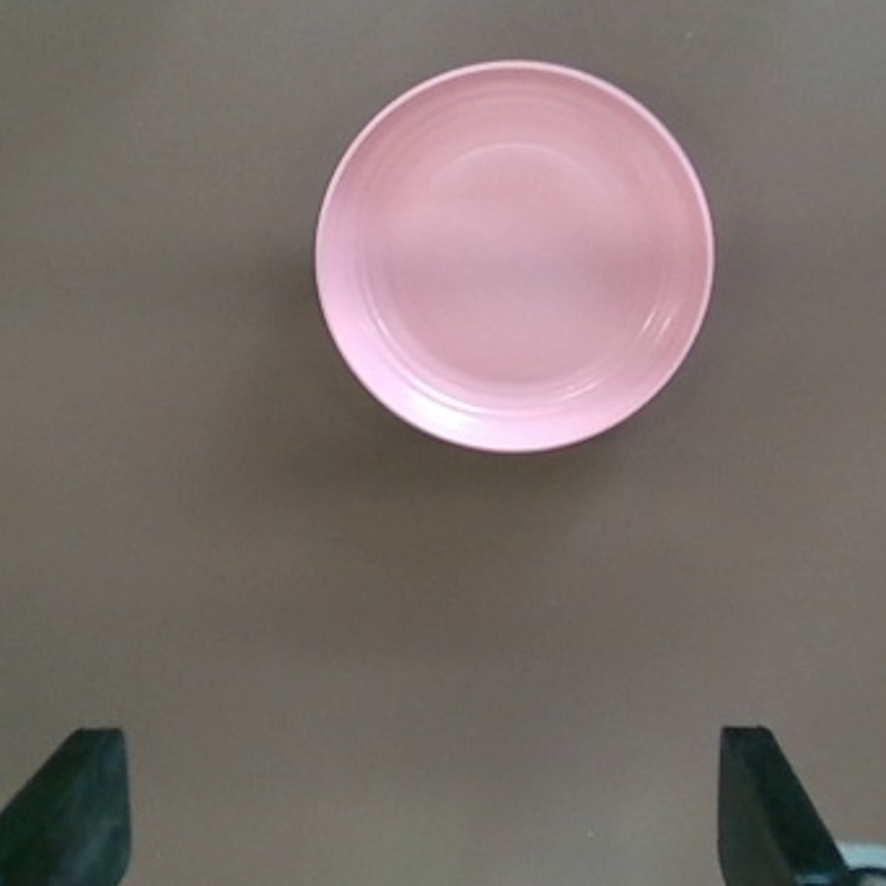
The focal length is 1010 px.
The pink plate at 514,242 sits 522 millimetres from the camera.
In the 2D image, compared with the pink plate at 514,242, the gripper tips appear lower.
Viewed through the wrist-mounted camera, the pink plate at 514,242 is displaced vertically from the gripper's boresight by 97 millimetres up.
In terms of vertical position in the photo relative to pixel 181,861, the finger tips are further up.
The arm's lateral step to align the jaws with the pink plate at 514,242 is 22 millimetres right.
